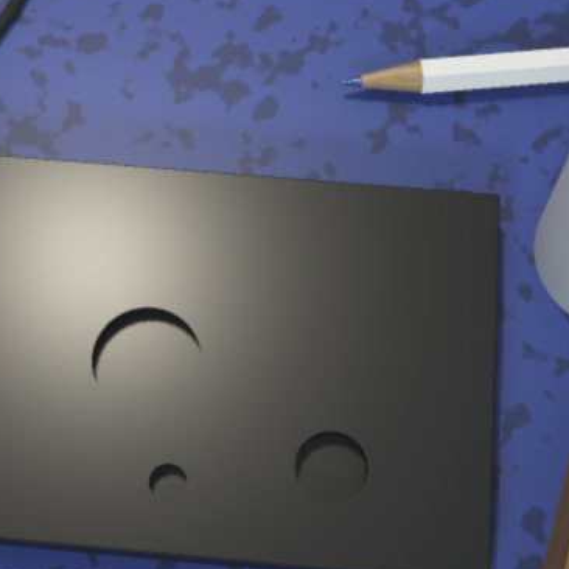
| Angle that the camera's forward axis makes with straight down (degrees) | 20 |
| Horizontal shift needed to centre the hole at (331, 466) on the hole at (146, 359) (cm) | 5.4 |
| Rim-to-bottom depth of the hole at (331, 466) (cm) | 0.6 |
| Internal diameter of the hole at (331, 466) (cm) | 1.8 |
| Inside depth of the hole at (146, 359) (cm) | 0.6 |
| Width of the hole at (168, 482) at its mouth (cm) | 1.0 |
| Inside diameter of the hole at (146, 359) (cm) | 2.8 |
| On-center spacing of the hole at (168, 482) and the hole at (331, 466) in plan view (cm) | 4.1 |
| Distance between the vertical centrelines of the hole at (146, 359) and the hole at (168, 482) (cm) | 3.2 |
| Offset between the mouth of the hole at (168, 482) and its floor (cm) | 0.5 |
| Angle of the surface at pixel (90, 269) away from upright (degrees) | 90 |
